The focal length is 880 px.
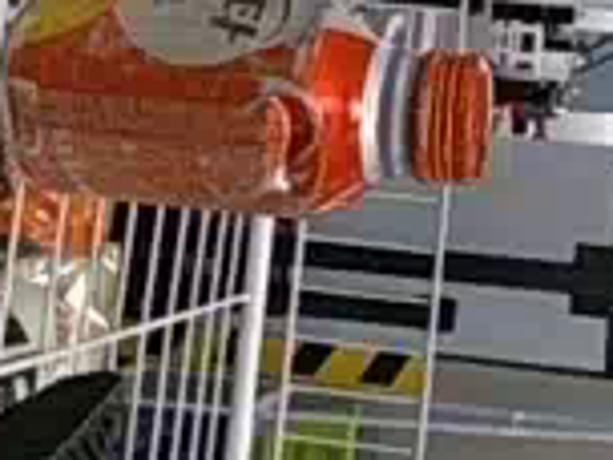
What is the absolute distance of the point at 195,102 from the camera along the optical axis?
233mm

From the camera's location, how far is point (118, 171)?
250 millimetres

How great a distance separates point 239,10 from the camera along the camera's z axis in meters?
0.237

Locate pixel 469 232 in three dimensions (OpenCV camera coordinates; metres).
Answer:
(0.373, 0.006, 1.962)

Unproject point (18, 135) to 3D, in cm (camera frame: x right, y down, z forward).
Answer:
(-7.6, -2.7, 25.5)

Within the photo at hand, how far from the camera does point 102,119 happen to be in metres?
0.242

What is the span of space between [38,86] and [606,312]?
3.918 feet

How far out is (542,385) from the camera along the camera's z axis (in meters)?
2.057

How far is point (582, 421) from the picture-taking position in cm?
199.4

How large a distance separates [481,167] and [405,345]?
191.9 centimetres

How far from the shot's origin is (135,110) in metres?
0.239

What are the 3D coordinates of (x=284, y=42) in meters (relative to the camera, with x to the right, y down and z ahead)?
(-0.005, -0.049, 0.228)

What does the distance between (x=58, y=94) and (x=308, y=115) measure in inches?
2.67

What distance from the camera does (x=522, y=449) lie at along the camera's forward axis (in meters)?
2.054

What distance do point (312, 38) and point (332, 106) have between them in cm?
1.9

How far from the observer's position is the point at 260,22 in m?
0.233
